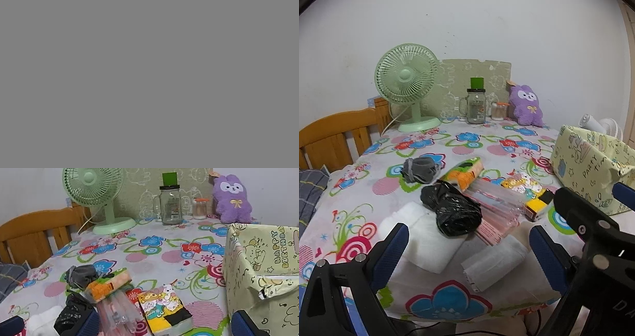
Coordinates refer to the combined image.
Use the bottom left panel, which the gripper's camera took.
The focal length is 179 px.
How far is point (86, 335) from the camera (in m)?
0.090
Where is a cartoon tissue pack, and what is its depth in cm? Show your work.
Position in the image: (166, 311)
Edge pixels: (145, 320), (183, 305)
Apparent span = √((183 − 145)² + (320 − 305)²) = 41 px
Actual span ≈ 5.1 cm
Distance = focal length × actual span / apparent span = 179 × 5.1 / 41 = 22.3 cm
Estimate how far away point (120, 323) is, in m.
0.185
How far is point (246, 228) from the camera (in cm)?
24.4
